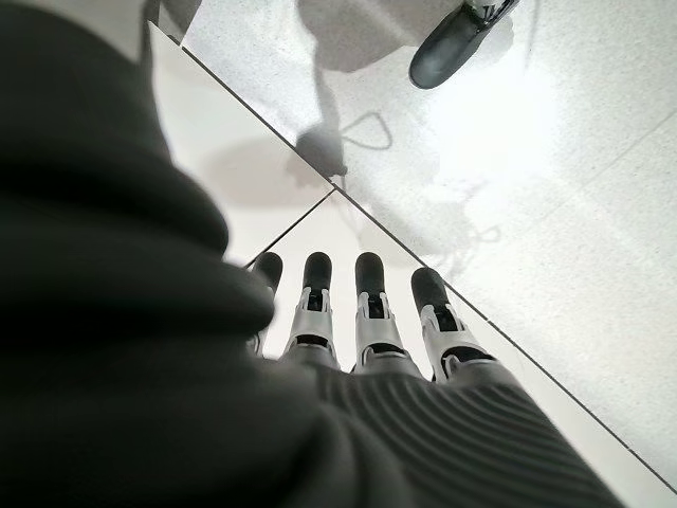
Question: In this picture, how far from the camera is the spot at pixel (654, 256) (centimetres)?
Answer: 47

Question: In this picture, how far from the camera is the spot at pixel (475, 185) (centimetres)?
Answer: 51

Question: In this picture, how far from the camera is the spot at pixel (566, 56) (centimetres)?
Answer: 42

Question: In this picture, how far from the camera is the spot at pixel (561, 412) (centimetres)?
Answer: 45

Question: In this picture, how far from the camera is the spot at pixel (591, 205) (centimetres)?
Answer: 47

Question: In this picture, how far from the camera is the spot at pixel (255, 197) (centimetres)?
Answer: 34

